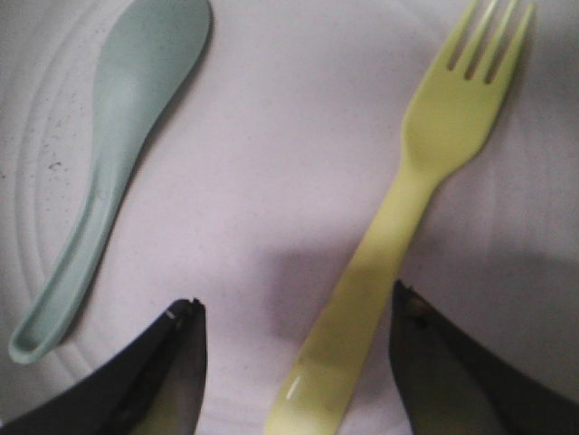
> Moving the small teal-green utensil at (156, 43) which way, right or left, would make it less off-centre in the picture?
right
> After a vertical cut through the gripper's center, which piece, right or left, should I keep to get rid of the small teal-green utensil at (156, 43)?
right
